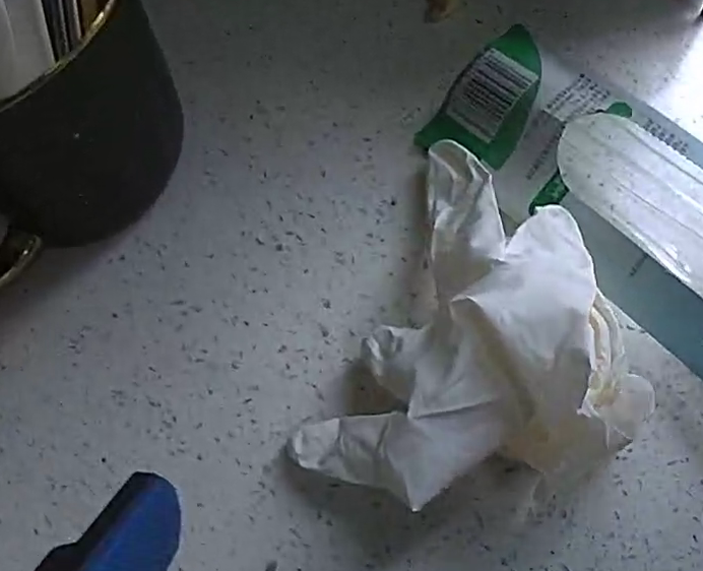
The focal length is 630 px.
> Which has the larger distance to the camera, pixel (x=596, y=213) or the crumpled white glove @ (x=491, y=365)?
pixel (x=596, y=213)
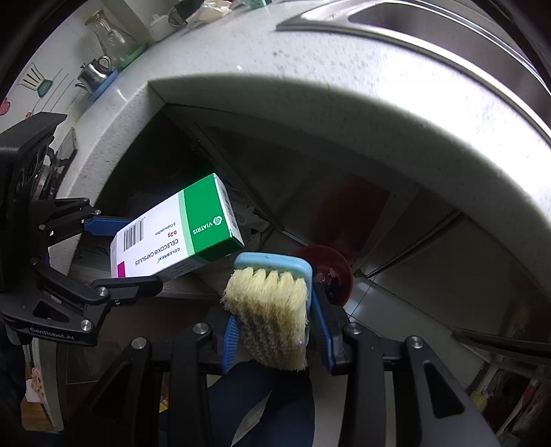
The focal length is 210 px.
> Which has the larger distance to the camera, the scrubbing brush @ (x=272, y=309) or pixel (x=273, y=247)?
pixel (x=273, y=247)
